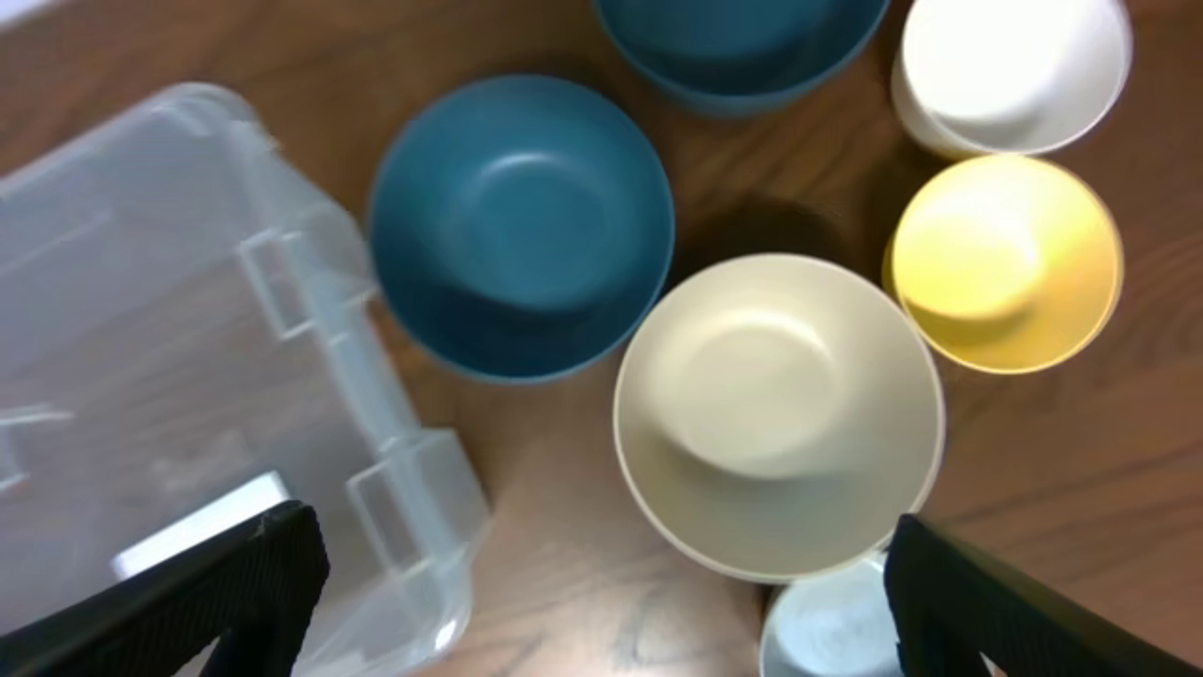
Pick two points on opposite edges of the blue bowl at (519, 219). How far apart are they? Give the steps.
Actual size ≈ 16.7 cm
Edges: (385, 296), (657, 160)
Size in pixels = sqrt((657 - 385)^2 + (296 - 160)^2) = 304 px
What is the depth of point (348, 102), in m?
0.409
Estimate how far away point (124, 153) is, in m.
0.279
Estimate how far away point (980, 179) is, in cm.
34.6
